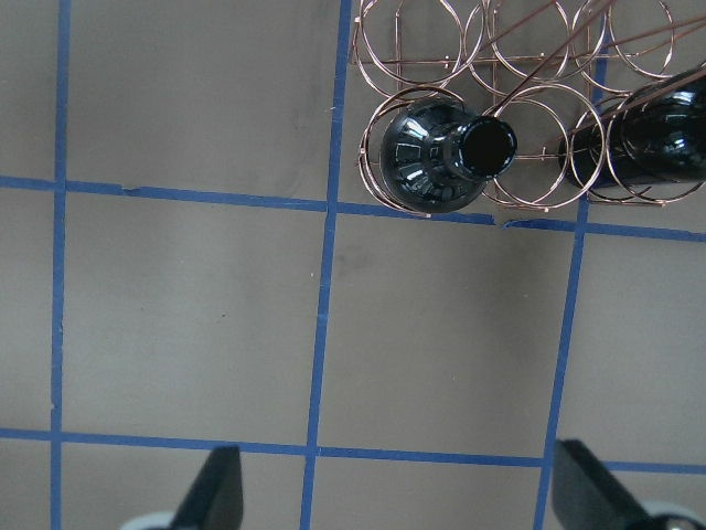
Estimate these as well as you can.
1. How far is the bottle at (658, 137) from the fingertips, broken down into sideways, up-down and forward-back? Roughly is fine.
Right 0.18 m / up 0.12 m / forward 0.17 m.
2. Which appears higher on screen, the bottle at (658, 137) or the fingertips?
The bottle at (658, 137).
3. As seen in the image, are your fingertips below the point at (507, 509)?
No.
